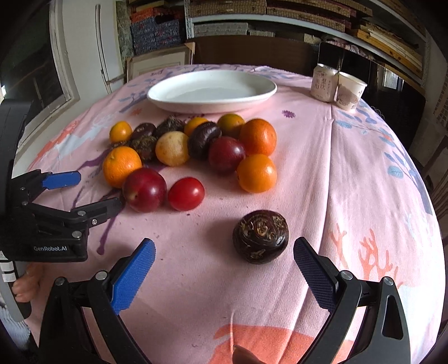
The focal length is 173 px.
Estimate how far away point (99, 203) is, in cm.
11.7
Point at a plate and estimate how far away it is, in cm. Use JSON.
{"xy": [211, 90], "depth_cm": 33.8}
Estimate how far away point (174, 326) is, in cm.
8.8
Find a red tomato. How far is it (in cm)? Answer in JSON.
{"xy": [186, 193], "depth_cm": 13.8}
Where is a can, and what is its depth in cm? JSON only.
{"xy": [323, 84], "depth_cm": 29.3}
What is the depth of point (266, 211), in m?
0.126
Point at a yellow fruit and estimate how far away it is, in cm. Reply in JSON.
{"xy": [172, 148], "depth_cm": 17.2}
